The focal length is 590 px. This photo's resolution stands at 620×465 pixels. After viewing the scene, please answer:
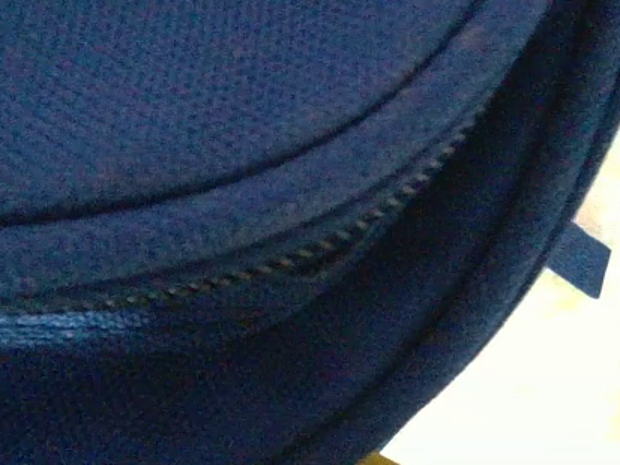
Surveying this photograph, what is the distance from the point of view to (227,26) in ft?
0.167

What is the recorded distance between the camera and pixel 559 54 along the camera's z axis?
62 millimetres

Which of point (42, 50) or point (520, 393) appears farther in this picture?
point (520, 393)

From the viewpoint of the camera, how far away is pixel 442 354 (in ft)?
0.200

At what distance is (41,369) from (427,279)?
41 mm

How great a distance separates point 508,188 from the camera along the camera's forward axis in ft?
0.204

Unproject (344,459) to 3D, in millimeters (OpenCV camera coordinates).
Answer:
(4, 24, 61)

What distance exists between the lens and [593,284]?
26.9cm

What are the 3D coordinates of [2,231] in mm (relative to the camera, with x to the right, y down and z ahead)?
(-25, 0, 48)

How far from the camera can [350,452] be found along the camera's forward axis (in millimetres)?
61

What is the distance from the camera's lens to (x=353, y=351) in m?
0.061

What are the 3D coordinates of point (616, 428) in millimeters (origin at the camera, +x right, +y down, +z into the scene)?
(146, 93, 275)

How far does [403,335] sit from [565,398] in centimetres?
23.0

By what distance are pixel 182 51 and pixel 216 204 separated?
1.4 centimetres

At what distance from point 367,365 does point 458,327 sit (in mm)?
10

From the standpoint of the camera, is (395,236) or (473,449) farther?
(473,449)

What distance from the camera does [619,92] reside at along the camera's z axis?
6.3 centimetres

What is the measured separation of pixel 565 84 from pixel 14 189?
0.054 metres

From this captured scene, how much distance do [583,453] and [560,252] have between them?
0.305ft

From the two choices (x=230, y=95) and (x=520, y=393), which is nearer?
(x=230, y=95)

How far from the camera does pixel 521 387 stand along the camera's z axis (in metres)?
0.244
